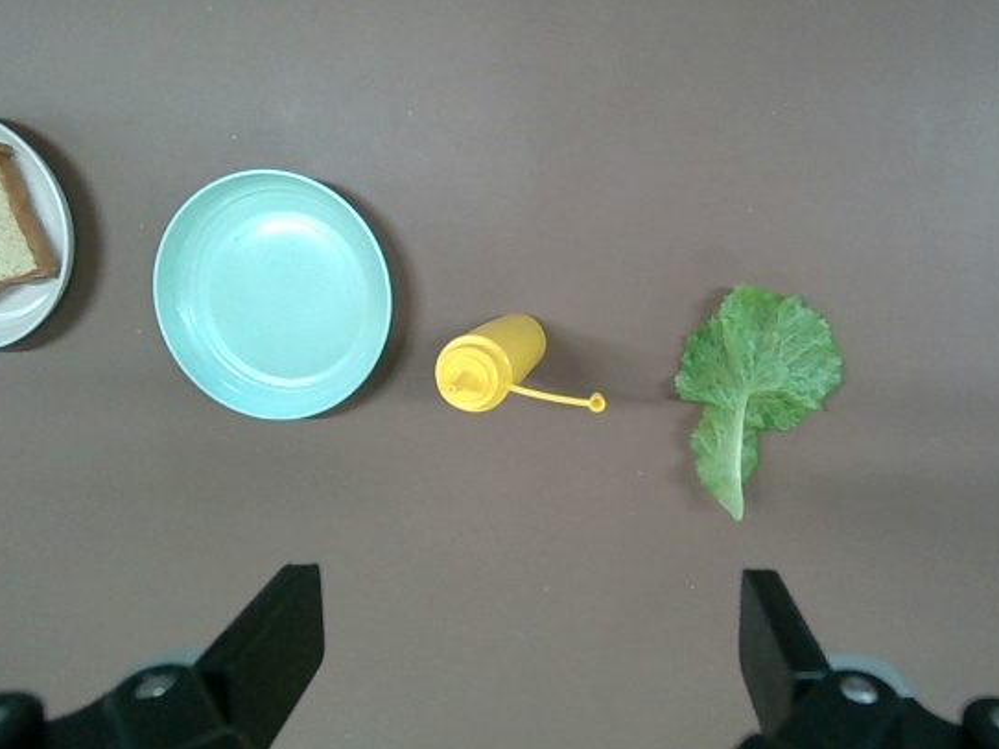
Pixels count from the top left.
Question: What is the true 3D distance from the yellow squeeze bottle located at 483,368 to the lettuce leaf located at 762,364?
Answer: 22.4 centimeters

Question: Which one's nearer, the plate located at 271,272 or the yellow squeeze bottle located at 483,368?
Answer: the yellow squeeze bottle

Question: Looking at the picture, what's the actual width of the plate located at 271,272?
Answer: 19.7 centimeters

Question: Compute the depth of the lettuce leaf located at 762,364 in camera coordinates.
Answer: 53.7 centimeters

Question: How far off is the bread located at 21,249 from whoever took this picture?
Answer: 57.3 centimeters

